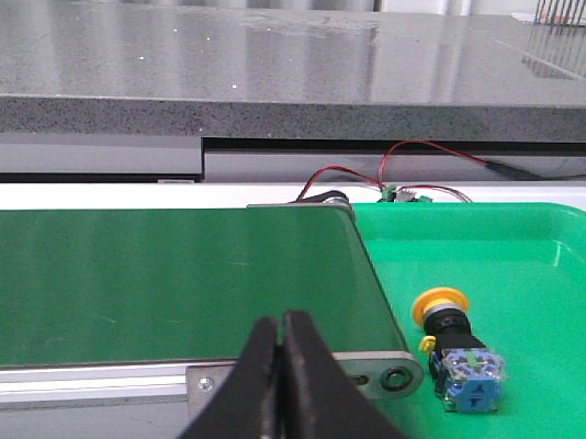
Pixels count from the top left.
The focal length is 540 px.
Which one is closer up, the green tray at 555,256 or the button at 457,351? The button
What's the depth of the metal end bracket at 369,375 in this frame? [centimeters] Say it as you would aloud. Twenty-seven centimetres
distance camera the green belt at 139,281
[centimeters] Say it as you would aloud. Thirty-one centimetres
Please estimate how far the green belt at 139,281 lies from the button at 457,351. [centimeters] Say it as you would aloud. Nineteen centimetres
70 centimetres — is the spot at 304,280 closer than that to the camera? Yes
